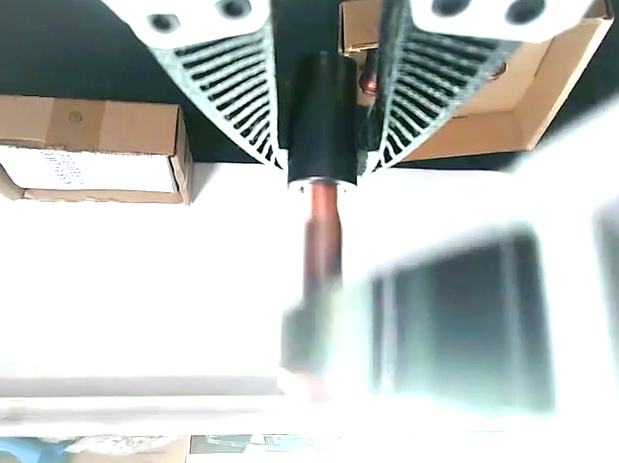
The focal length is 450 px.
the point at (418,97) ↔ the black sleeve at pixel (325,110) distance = 31 mm
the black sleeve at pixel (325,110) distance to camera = 121 mm
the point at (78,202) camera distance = 466 mm
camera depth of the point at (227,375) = 415 mm
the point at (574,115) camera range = 429 mm
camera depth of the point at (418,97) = 97 mm
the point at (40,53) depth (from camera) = 320 mm
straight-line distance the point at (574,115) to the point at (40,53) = 453 mm
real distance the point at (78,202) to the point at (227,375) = 235 mm
